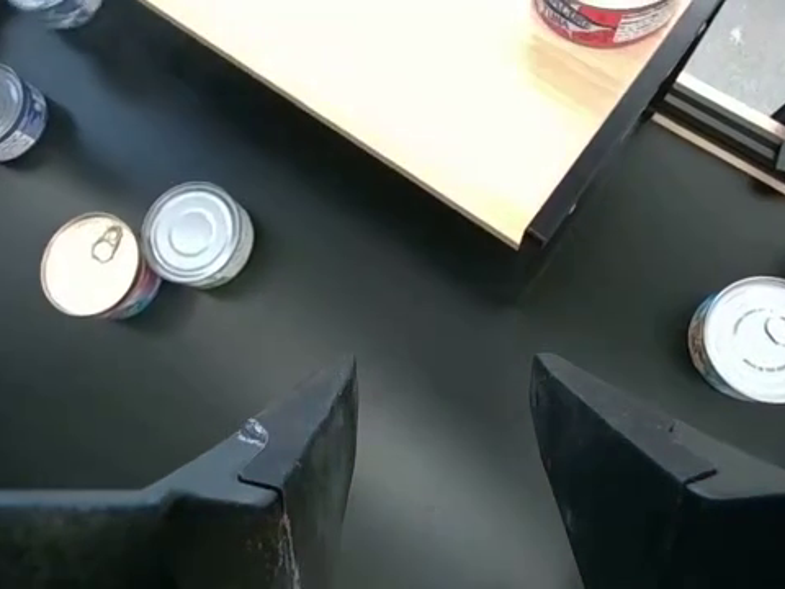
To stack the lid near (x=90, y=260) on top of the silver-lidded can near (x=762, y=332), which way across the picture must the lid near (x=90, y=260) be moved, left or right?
Right.
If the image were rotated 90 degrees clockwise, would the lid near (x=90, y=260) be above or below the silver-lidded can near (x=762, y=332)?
Above.
